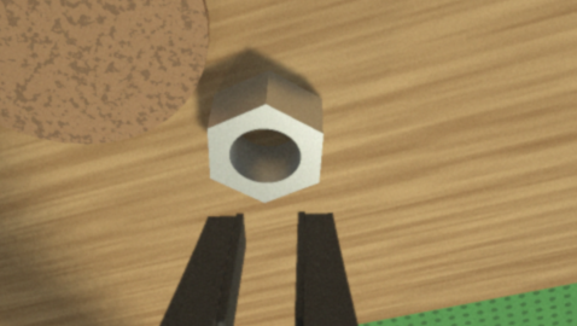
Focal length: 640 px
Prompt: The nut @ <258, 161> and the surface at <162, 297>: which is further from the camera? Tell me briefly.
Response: Looks like the surface at <162, 297>.

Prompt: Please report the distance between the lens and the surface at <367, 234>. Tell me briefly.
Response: Around 10.8 inches.

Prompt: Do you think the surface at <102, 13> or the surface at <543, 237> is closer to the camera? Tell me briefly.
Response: The surface at <102, 13> is nearer the lens.

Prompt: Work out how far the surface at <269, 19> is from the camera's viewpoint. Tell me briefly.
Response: Its depth is about 8.2 inches.

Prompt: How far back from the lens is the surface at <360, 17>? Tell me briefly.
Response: I'd estimate 8.1 inches.

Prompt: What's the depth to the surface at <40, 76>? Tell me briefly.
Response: Looks like 8.7 inches.

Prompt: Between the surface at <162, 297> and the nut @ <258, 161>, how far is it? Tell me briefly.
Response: Best guess: 4.2 inches.

